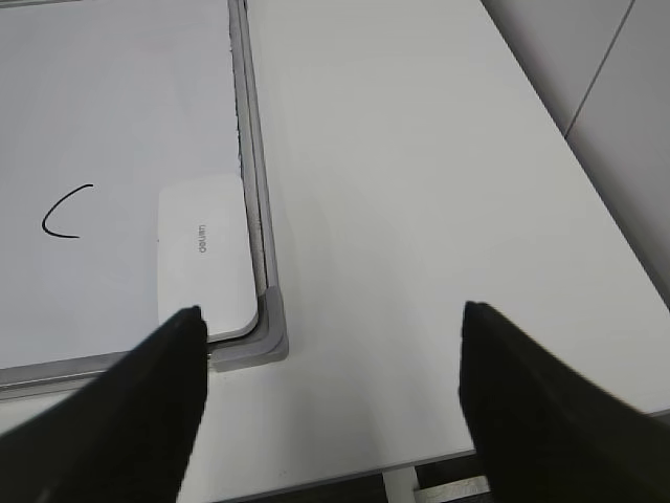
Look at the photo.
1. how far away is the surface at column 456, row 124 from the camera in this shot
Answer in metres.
Depth: 0.462 metres.
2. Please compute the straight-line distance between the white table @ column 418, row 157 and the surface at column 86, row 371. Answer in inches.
About 11.6 inches, straight-line.
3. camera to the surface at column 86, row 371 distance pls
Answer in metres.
Looks like 0.317 metres.
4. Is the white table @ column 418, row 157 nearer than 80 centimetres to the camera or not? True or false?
true
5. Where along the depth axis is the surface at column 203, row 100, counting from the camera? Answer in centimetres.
Roughly 47.4 centimetres.
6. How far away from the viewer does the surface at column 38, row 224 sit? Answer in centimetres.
Its depth is about 39.3 centimetres.
